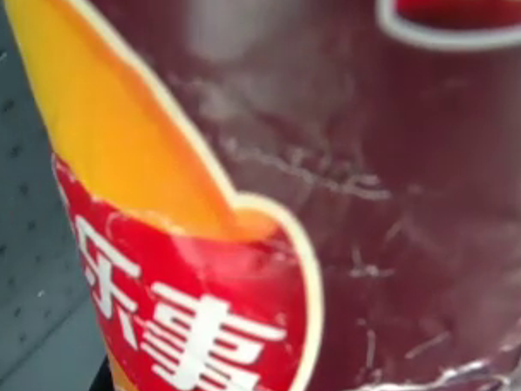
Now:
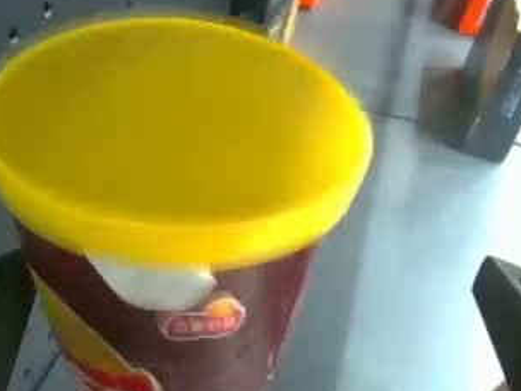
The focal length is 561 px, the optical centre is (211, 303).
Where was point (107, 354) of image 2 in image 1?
moved
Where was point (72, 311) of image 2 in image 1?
moved
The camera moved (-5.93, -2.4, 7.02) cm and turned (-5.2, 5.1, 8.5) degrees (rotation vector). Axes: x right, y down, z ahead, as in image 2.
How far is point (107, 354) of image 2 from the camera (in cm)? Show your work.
Same point in image 1: it moved, so can't triangulate
Depth ~ 10.5 cm
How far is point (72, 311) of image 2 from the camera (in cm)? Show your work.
Same point in image 1: it moved, so can't triangulate
Depth ~ 10.0 cm
